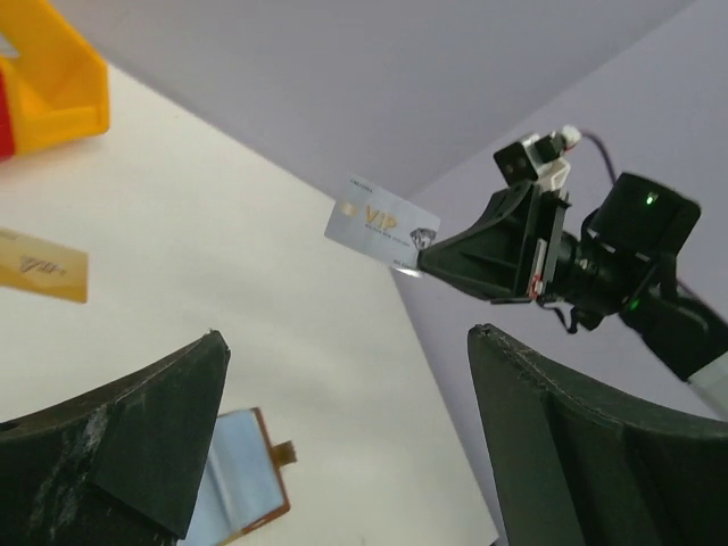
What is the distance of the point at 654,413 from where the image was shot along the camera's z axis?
0.073m

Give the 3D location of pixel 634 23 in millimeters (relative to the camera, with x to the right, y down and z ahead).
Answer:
(478, -456, 788)

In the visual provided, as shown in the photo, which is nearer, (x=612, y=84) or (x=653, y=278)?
(x=653, y=278)

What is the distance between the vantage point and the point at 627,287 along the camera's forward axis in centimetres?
39.0

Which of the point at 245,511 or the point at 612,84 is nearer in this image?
the point at 245,511

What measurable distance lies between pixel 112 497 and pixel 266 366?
44.2cm

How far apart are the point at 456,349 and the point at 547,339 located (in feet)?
0.596

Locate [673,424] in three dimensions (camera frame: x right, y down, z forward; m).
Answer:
(0.045, 0.022, 0.065)

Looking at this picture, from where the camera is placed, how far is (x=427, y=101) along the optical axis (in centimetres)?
79.4

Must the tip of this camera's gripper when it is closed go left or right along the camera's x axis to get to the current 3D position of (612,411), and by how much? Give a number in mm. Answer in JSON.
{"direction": "right", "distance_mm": 48}

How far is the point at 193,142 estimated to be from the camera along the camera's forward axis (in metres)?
0.631

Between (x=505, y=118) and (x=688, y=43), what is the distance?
32.5 centimetres

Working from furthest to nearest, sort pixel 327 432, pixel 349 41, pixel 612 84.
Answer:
pixel 612 84
pixel 349 41
pixel 327 432

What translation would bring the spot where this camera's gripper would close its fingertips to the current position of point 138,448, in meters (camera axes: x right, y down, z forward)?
(-0.041, 0.016, -0.059)

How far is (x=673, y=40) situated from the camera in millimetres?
794

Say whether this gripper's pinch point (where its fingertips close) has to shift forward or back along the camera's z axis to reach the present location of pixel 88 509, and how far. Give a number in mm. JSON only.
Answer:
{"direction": "back", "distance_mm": 75}

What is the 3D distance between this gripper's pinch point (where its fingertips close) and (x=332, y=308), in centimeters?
56.4

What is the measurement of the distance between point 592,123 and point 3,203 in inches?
35.77

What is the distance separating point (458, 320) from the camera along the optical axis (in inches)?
36.84

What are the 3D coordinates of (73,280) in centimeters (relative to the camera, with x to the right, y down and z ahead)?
(-24.9, 0.2, 37.4)

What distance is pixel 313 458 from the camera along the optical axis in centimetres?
49.7

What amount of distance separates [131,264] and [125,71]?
0.315 metres

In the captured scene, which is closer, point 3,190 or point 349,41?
point 3,190

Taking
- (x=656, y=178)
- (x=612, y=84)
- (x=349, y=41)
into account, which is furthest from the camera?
(x=612, y=84)

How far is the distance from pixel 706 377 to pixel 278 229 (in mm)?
562

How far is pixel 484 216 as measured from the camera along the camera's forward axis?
0.389 metres

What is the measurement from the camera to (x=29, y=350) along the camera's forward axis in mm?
318
